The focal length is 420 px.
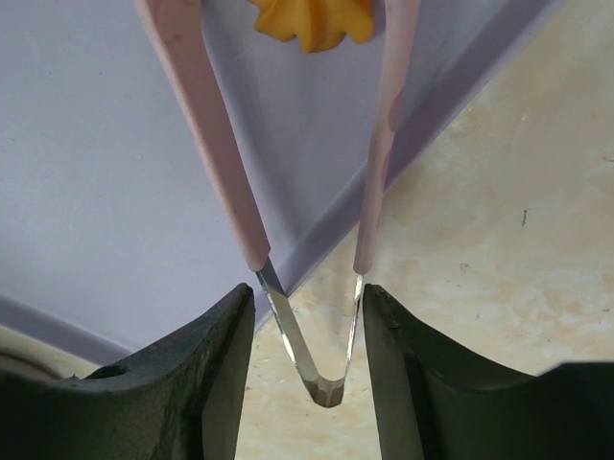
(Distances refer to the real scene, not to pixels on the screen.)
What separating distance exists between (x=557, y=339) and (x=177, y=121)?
19.0 centimetres

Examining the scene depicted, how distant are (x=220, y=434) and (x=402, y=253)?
3.93 inches

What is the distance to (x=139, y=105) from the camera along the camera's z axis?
5.59 inches

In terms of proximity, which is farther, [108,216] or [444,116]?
[108,216]

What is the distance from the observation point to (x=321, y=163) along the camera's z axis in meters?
0.147

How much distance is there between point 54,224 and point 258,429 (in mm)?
177

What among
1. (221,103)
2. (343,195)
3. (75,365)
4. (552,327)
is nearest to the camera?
(221,103)

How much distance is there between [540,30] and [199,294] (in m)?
0.166

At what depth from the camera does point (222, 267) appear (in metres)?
0.183

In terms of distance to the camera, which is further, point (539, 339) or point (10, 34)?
point (539, 339)

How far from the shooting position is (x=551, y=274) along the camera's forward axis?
167 millimetres

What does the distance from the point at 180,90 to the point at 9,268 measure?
14.7cm

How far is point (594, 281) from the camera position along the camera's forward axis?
166 mm

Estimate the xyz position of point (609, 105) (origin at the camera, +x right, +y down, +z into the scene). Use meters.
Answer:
(0.094, -0.039, 0.125)

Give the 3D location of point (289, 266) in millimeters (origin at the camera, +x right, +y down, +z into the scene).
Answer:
(-7, 16, 178)

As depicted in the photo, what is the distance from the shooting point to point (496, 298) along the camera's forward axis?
0.178 meters

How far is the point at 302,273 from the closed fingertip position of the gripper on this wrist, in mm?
28

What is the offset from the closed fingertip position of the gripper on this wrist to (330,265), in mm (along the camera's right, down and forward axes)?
(9, -6, 28)

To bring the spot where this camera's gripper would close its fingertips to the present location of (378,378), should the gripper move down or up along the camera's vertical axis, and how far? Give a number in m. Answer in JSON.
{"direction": "down", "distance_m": 0.022}

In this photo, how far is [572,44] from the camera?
0.116 metres

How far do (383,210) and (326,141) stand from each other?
35 millimetres

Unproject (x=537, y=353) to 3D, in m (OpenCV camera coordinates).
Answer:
(0.112, 0.060, 0.196)

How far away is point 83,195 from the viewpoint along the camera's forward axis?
6.61 inches

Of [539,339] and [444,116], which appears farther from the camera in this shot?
[539,339]

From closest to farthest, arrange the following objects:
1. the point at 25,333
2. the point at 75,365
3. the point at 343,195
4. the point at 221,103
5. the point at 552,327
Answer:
the point at 221,103, the point at 343,195, the point at 552,327, the point at 25,333, the point at 75,365

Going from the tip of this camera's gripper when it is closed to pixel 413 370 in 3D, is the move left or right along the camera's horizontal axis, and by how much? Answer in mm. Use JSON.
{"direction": "right", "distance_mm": 19}

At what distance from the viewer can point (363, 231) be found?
15.1 cm
